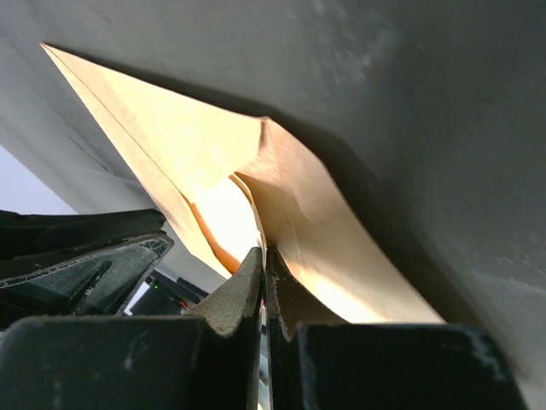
Is distance camera to the surface at [235, 315] smaller than 40 mm? Write 1 for yes and 0 for no. 0
For the log: distance between the surface at [399, 221] and the surface at [235, 315] (mm)? Number only. 46
Depth of the surface at [218, 310] from the viewer (mm)? Number only. 78
In this photo, does the surface at [525, 311] lie less than 120 mm from the point the shot was taken from? Write 1 for yes and 0 for no. 1
Looking at this photo, what's the depth of the surface at [399, 221] (mm)? Number only. 83
